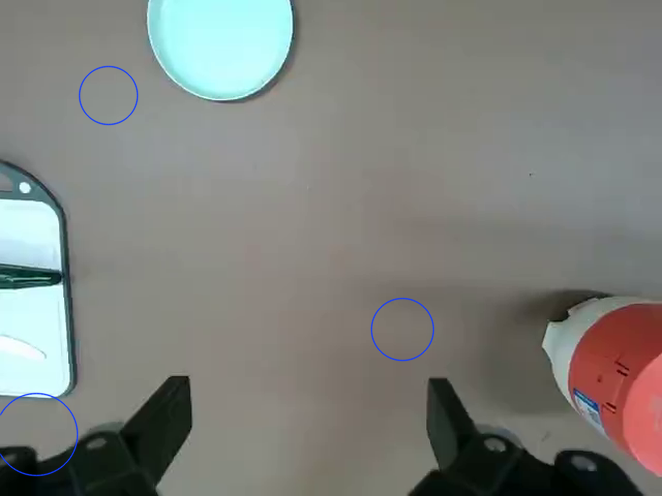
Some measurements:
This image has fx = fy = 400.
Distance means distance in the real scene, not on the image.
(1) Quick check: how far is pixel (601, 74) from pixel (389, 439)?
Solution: 23.1 inches
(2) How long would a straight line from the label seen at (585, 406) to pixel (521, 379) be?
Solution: 5.1 inches
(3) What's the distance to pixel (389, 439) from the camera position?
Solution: 24.2 inches
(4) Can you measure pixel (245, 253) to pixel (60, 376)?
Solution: 13.8 inches
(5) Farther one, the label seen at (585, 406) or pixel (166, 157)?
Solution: pixel (166, 157)
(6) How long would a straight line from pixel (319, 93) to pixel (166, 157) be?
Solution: 8.9 inches
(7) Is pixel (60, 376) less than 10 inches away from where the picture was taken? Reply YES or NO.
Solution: NO
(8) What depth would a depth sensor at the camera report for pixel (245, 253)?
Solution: 22.4 inches
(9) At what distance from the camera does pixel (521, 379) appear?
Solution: 23.3 inches
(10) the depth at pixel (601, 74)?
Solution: 20.2 inches
